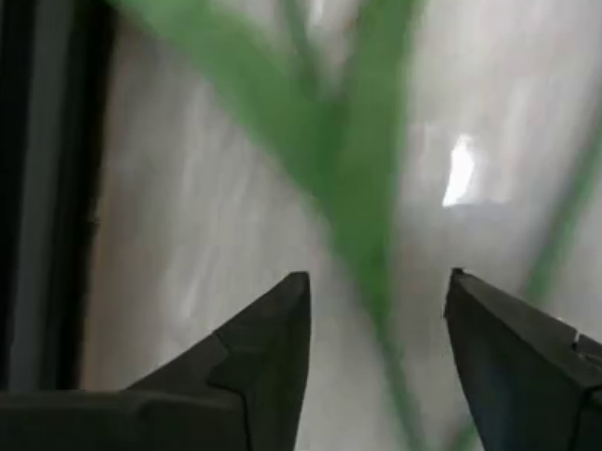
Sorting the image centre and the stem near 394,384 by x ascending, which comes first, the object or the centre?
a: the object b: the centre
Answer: b
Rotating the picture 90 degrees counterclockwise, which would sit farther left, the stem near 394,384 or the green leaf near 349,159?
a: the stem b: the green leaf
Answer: b
